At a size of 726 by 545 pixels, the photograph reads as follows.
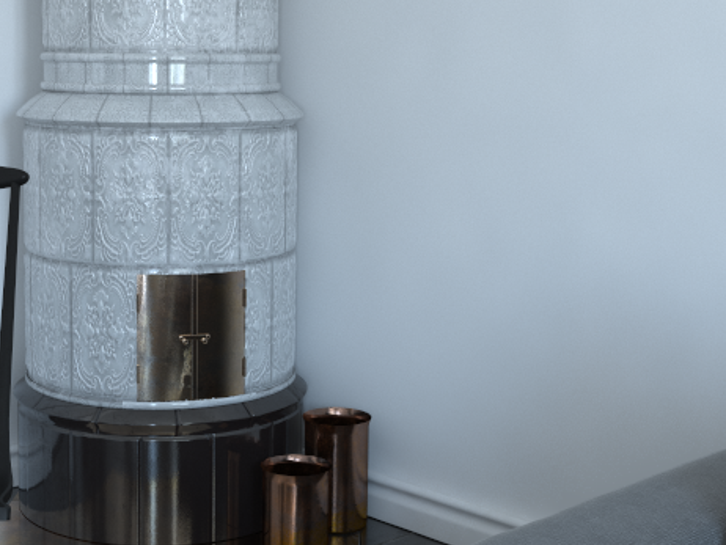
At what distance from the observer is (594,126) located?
3033 mm

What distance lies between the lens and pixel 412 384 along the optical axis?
11.4ft

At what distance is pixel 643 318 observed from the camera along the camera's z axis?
3002mm

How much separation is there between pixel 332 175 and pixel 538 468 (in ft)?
3.04

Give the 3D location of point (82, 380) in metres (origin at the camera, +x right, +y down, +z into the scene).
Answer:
(-0.68, 0.26, 3.33)

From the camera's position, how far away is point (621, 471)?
3086 mm

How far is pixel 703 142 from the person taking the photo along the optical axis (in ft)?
9.38

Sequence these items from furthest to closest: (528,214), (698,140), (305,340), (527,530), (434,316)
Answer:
(305,340)
(434,316)
(528,214)
(698,140)
(527,530)

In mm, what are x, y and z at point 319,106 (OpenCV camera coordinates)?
(-113, -437, 3609)

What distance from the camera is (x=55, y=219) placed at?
10.9 ft

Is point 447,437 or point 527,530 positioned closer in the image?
point 527,530

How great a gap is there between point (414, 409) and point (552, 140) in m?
0.80

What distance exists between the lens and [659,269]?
2.96 meters

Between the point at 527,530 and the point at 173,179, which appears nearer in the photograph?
the point at 527,530

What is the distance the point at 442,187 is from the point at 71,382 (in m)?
1.02

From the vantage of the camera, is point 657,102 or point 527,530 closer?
point 527,530

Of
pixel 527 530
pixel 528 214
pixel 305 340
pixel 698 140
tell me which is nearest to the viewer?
pixel 527 530

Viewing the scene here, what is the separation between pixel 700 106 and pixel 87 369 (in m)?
1.54

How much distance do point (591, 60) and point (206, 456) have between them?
130 cm

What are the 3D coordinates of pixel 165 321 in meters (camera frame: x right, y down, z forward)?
(-0.47, 0.12, 3.29)

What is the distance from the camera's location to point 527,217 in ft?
10.4

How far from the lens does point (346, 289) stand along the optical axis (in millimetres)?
3612

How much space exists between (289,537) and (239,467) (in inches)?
8.5
